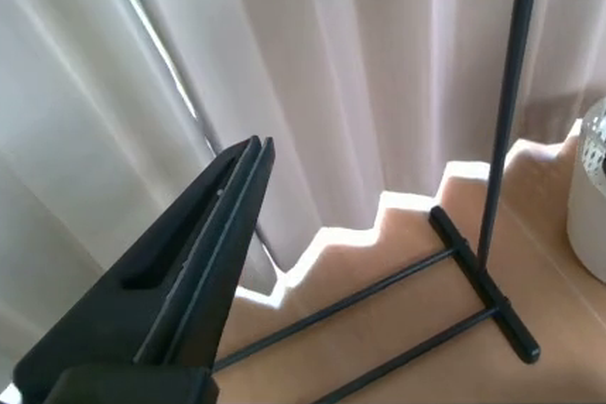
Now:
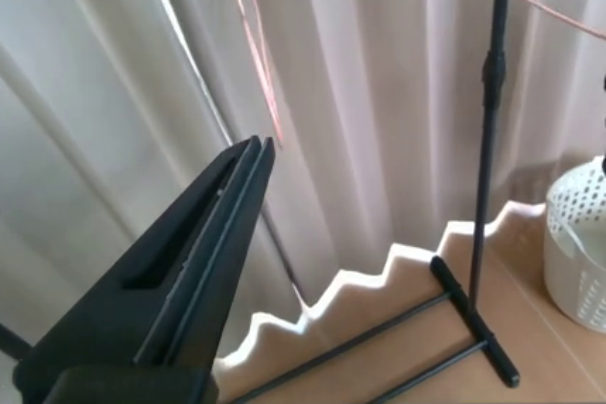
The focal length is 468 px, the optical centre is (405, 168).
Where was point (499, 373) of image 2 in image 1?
[514, 346]
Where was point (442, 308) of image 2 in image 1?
[444, 267]
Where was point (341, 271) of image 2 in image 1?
[322, 229]
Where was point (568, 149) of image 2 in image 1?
[594, 80]
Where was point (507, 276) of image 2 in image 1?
[521, 229]
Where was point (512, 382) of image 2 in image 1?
[530, 356]
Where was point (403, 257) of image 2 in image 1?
[396, 209]
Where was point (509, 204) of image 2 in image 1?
[519, 143]
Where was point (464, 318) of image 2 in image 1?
[470, 280]
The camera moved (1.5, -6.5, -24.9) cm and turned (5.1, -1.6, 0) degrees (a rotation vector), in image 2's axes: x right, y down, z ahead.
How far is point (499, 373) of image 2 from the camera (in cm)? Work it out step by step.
Match in image 1: (514, 346)
Lens distortion: small
Without the rotation = (514, 346) rotated by (-5.1, 1.6, 0) degrees = (532, 397)
Shift in x = 532 - 499 = 33 px
Pixels from centre = 532 - 405 = 127 px
Depth = (focal length * move right - pixels from centre * move ahead) / shift = (468 * 1.5 - 127 * (-24.9)) / 33 = (702 - (-3162.3)) / 33 = 3864.3 / 33 = 117.1 cm
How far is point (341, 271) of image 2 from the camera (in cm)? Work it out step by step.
Match in image 1: (322, 229)
Lens distortion: small
Without the rotation = (322, 229) rotated by (-5.1, 1.6, 0) degrees = (334, 272)
Shift in x = 334 - 341 = -7 px, too small to triangulate
Depth ≈ 132.5 cm
